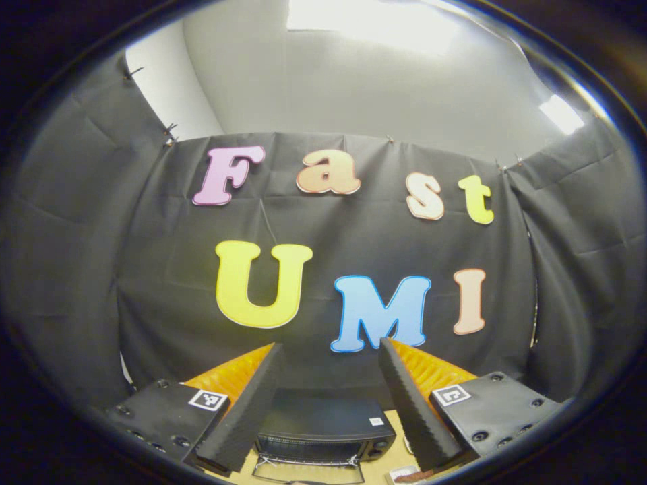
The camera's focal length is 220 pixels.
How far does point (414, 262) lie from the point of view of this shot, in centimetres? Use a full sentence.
Point (414, 262) has a depth from the camera of 73 centimetres.

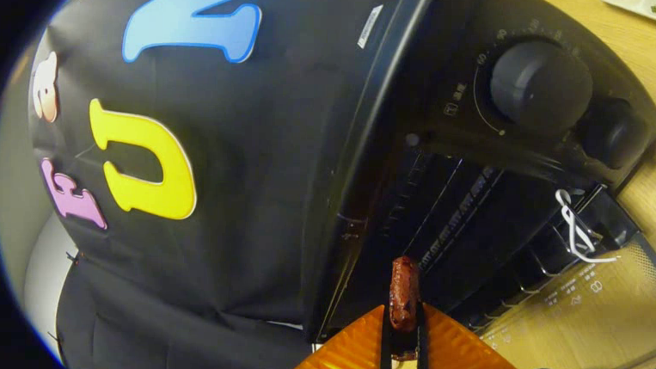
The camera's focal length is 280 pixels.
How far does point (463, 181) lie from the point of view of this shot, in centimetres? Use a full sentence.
Point (463, 181) has a depth from the camera of 22 centimetres.

